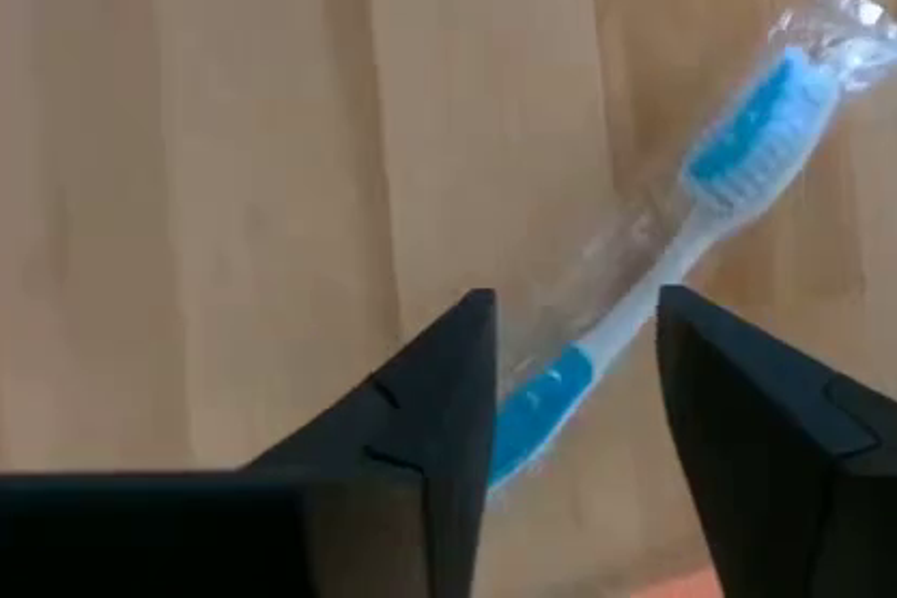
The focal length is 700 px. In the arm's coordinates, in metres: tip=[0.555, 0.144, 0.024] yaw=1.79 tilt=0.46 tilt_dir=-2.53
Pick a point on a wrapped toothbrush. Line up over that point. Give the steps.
Wrapped toothbrush: pixel (702, 244)
Going straight down, the gripper lands at: (600, 312)
Offset right in the image ≈ 0.018 m
Offset up in the image ≈ 0.012 m
Image right, in the arm's axes = (cos(yaw), sin(yaw)) = (cos(1.79), sin(1.79)) = (-0.217, 0.976)
Image up, in the arm's axes = (-sin(yaw), cos(yaw)) = (-0.976, -0.217)
Move = offset right · image right + offset up · image up = 0.018 · (-0.217, 0.976) + 0.012 · (-0.976, -0.217) = (-0.016, 0.015) m
New position = tip + move = (0.555, 0.144) + (-0.016, 0.015) = (0.539, 0.159) m
Length of the move = √((-0.016)² + 0.015²) = 0.022 m
Lined up already (within 0.02 m)? 0.022 ≥ 0.02, so no
